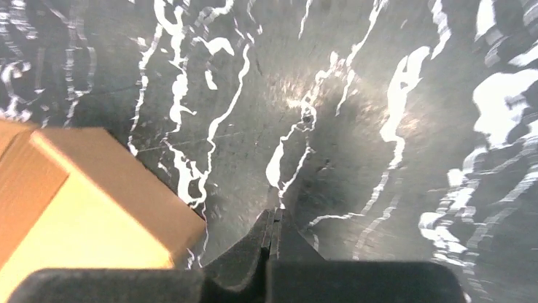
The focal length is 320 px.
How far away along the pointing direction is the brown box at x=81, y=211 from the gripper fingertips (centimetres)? ~3.5 cm.
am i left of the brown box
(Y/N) N.
